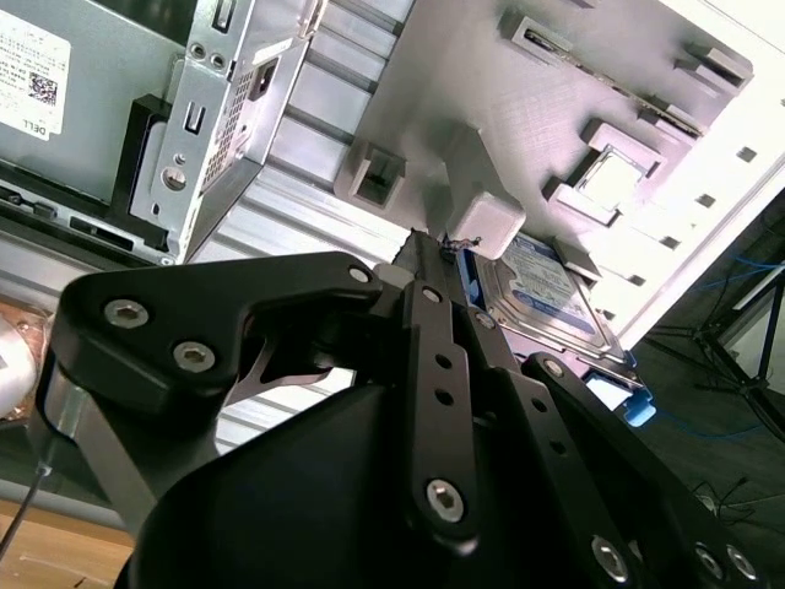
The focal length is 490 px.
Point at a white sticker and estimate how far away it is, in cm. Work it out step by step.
Pixel: (33, 55)
Opposite edges: (35, 27), (35, 135)
Apparent size = 135 − 27 = 108 px
Real size ≈ 4.1 cm
Depth = focal length × real size / apparent size = 490 × 4.1 / 108 = 18.6 cm
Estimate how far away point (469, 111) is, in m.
0.333
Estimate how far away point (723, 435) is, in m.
1.661
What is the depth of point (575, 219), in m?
0.371
